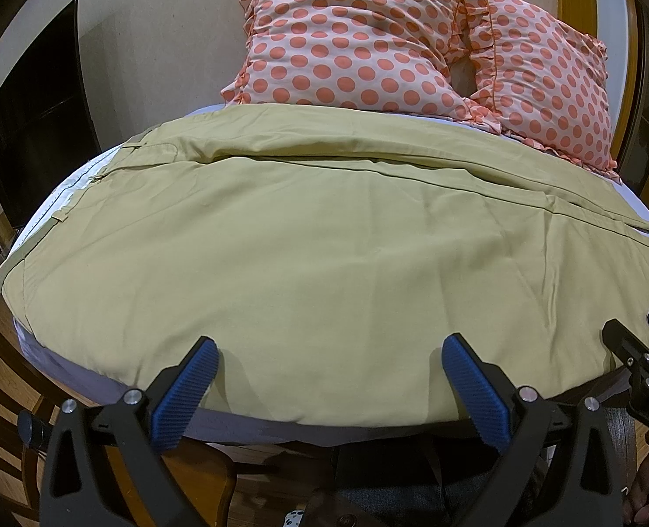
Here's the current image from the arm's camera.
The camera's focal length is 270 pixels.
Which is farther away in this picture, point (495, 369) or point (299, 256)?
point (299, 256)
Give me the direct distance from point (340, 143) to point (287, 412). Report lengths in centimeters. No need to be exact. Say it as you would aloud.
twenty-two centimetres
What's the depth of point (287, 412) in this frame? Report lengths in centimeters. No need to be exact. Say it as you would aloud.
ten centimetres
